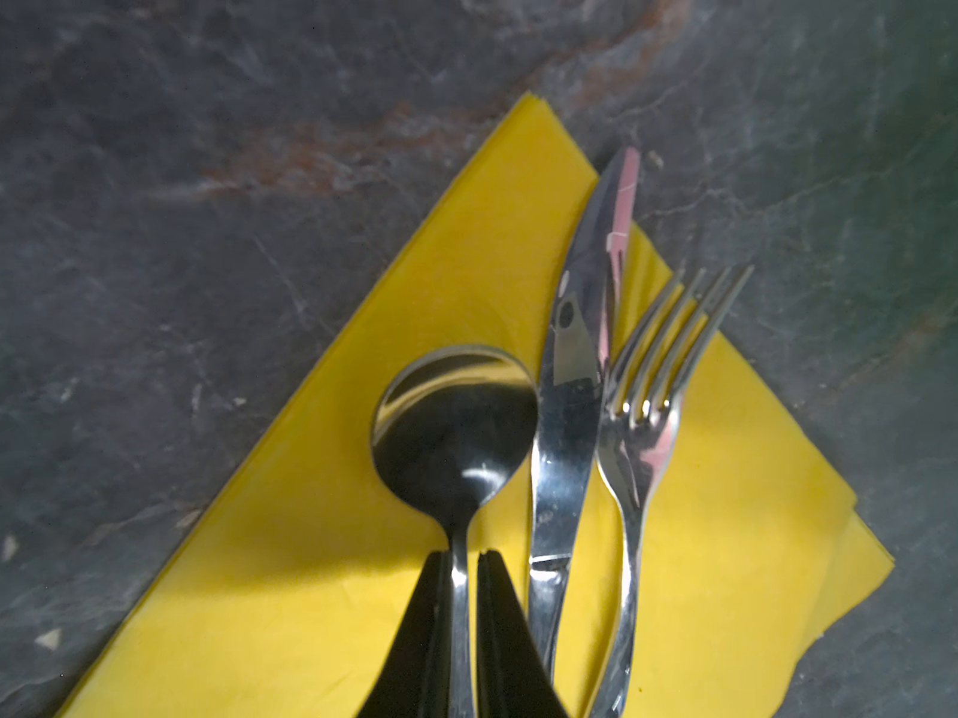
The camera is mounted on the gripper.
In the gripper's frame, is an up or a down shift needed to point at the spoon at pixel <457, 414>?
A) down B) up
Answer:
B) up
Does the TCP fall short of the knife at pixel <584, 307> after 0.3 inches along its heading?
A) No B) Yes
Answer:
B) Yes
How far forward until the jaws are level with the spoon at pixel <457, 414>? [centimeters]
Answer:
0.9 centimeters
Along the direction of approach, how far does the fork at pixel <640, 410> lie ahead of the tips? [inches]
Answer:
0.7 inches
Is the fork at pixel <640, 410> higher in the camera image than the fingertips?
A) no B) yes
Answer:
B) yes
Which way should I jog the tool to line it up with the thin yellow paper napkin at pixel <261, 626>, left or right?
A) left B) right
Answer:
A) left
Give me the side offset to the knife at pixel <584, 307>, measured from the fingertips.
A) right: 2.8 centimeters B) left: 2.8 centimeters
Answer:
A) right: 2.8 centimeters
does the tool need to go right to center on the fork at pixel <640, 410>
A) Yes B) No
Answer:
A) Yes
